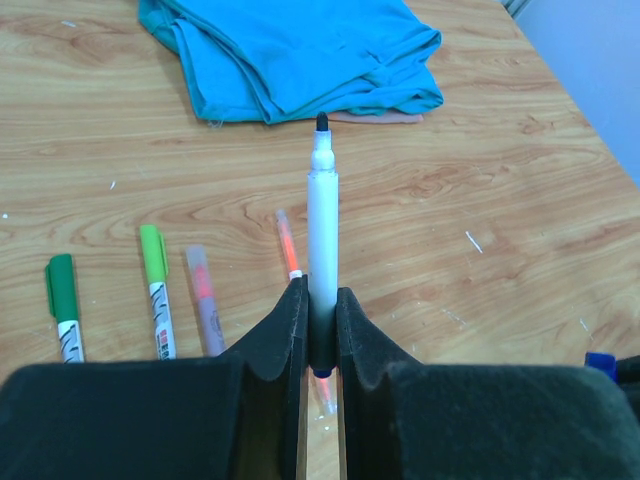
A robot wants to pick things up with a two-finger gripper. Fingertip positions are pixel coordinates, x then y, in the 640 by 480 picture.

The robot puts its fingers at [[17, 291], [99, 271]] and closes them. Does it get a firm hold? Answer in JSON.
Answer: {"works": true}

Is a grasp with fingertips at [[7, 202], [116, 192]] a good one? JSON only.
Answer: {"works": false, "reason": "misses"}

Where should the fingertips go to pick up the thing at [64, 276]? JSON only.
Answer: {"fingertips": [[55, 244], [77, 380]]}

